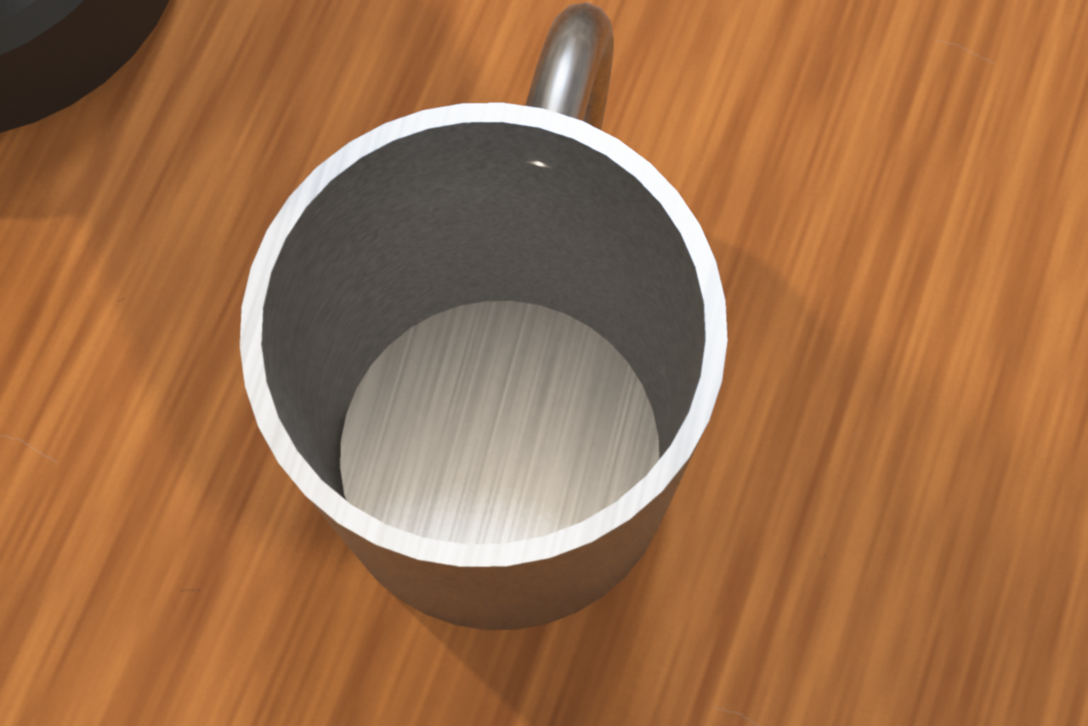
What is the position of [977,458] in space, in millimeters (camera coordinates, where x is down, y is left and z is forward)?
(19, -88, 286)

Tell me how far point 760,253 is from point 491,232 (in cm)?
7.1

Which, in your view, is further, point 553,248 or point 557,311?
point 557,311

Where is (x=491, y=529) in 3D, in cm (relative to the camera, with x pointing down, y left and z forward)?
(3.3, 1.0, 27.7)

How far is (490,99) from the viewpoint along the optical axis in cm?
30.8

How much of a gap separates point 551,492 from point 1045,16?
155 mm

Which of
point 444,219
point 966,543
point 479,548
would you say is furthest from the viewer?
point 966,543

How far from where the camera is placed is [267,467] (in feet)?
0.94

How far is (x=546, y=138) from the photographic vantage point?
21.4cm

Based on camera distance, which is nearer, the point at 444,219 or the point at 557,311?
the point at 444,219

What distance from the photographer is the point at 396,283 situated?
263 millimetres

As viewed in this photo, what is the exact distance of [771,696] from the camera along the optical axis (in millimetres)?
272

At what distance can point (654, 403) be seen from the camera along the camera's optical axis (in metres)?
0.28

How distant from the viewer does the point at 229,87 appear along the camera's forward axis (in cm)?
30.9

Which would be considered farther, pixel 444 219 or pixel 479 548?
pixel 444 219

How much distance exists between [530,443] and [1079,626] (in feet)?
0.37

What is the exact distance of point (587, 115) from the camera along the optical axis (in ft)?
0.88

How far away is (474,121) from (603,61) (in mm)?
50

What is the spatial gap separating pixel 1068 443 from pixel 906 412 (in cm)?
3.3

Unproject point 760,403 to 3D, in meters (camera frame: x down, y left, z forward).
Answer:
(0.008, -0.044, 0.289)

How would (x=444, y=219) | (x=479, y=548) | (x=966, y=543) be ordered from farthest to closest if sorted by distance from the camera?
(x=966, y=543), (x=444, y=219), (x=479, y=548)

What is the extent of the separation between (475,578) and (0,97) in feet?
0.52

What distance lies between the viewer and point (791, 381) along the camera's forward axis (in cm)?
29.0
